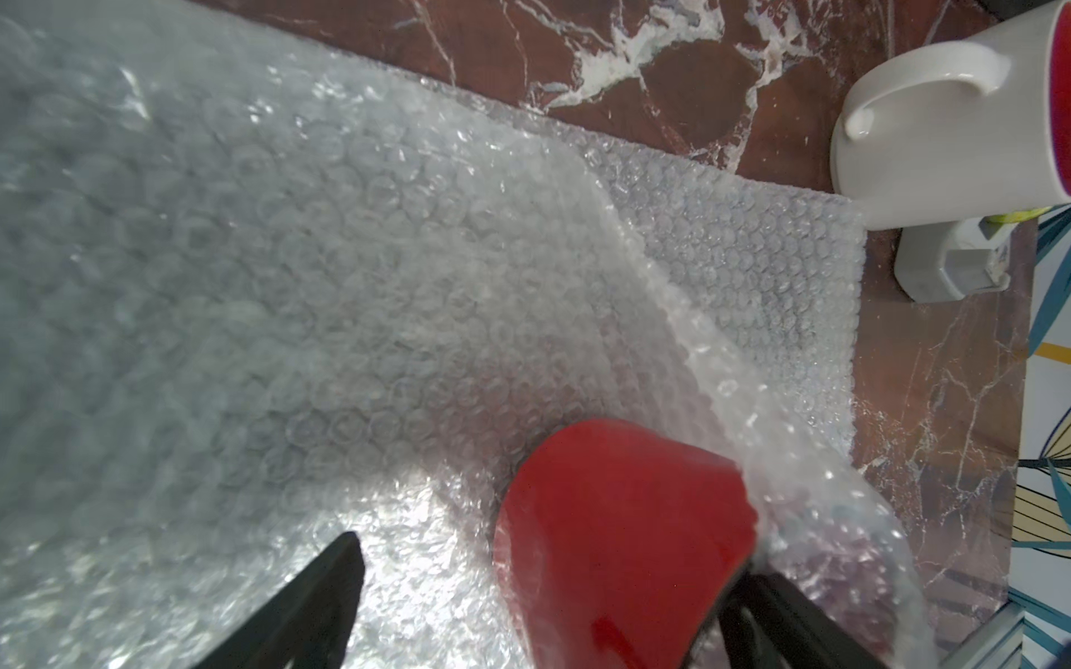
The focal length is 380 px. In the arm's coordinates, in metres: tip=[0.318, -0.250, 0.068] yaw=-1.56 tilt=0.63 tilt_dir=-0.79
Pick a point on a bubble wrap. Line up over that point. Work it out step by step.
Bubble wrap: at (347, 262)
Going straight down, the gripper lands at: (472, 473)
Offset right in the picture ≈ -0.040 m
Offset up in the picture ≈ 0.070 m
Picture right, in the arm's axes = (cos(yaw), sin(yaw)) = (cos(-1.56), sin(-1.56)) = (0.011, -1.000)
Picture up, in the arm's axes = (-sin(yaw), cos(yaw)) = (1.000, 0.011)
Move = offset right × picture right + offset up × picture up = -0.040 × (0.011, -1.000) + 0.070 × (1.000, 0.011) = (0.070, 0.041) m
New position = tip + move = (0.318, -0.250) + (0.070, 0.041) = (0.388, -0.209) m
Distance to move = √(0.070² + 0.041²) = 0.081 m
Already lined up (within 0.02 m)? 0.081 ≥ 0.02, so no
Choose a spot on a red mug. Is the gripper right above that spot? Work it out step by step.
Red mug: at (627, 534)
Going straight down, the gripper lands at: (472, 473)
Offset right in the picture ≈ 0.016 m
Offset up in the picture ≈ 0.006 m (measured in the arm's xy plane; from this camera angle, the point appears below the landing spot)
Picture right, in the arm's axes = (cos(yaw), sin(yaw)) = (cos(-1.56), sin(-1.56)) = (0.011, -1.000)
Picture up, in the arm's axes = (-sin(yaw), cos(yaw)) = (1.000, 0.011)
Move = offset right × picture right + offset up × picture up = 0.016 × (0.011, -1.000) + 0.006 × (1.000, 0.011) = (0.006, -0.016) m
New position = tip + move = (0.318, -0.250) + (0.006, -0.016) = (0.324, -0.266) m
Distance to move = √(0.006² + (-0.016)²) = 0.017 m
Lined up (within 0.02 m)? 0.017 < 0.02, so yes
